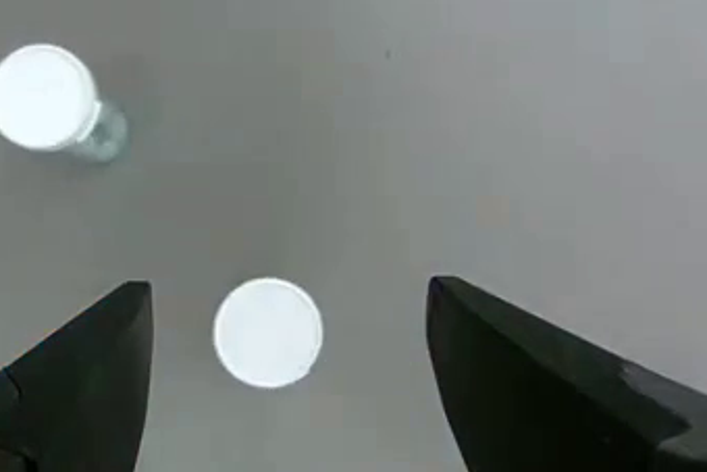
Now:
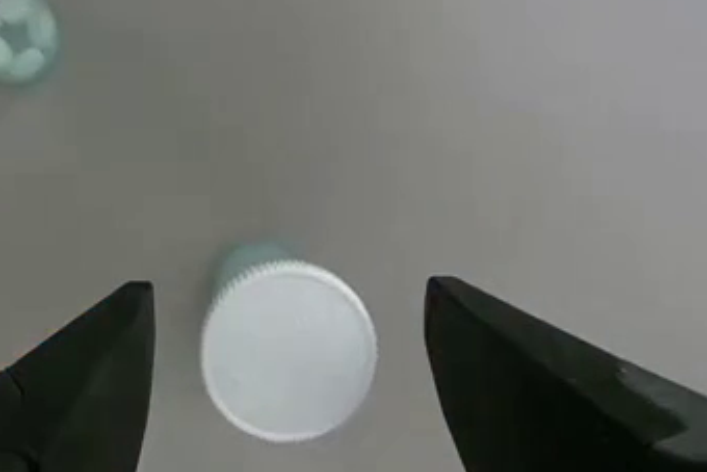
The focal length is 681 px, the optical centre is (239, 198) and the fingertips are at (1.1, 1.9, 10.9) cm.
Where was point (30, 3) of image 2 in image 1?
[109, 110]
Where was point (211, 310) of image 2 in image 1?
[221, 305]
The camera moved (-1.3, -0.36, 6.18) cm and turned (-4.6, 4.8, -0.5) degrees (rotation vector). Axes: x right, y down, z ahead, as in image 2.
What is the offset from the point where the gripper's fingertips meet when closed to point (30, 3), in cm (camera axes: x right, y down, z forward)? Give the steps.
Match in image 1: (109, 110)
Lens distortion: small
Without the rotation = (109, 110) rotated by (4.6, -4.8, 0.5) degrees = (48, 50)
Disparity in y = 50 − 3 = 47 px
Pixels from centre = 50 − 198 = -148 px
Depth = (focal length × move down − pixels from centre × move ahead) / disparity = (681 × (-0.36) − (-148) × 6.18) / 47 = (-245.16 − (-914.64)) / 47 = 669.48 / 47 = 14.2 cm
Right of the camera = (x − centre x) × depth / focal length = (30 − 239) × 14.2 / 681 = -4.4 cm
Down from the camera = (y − centre y) × depth / focal length = (3 − 198) × 14.2 / 681 = -4.1 cm
From the fingertips = (right, down, depth) − fingertips = (-4.4, -4.1, 14.2) − (1.1, 1.9, 10.9) = (-5.5, -6.0, 3.3) cm
Between the fingers? no
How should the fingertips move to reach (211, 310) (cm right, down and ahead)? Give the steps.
Match in image 1: (221, 305)
Lens distortion: small
Without the rotation = (221, 305) rotated by (4.6, -4.8, 0.5) degrees = (163, 250)
Disparity in y = 250 − 310 = -60 px
Pixels from centre = 250 − 198 = 52 px
Depth = (focal length × move down − pixels from centre × move ahead) / disparity = (681 × (-0.36) − 52 × 6.18) / (-60) = (-245.16 − 321.36) / (-60) = -566.52 / (-60) = 9.4 cm
Right of the camera = (x − centre x) × depth / focal length = (211 − 239) × 9.4 / 681 = -0.4 cm
Down from the camera = (y − centre y) × depth / focal length = (310 − 198) × 9.4 / 681 = 1.5 cm
From the fingertips = (right, down, depth) − fingertips = (-0.4, 1.5, 9.4) − (1.1, 1.9, 10.9) = (-1.5, -0.4, -1.5) cm
Between the fingers? yes
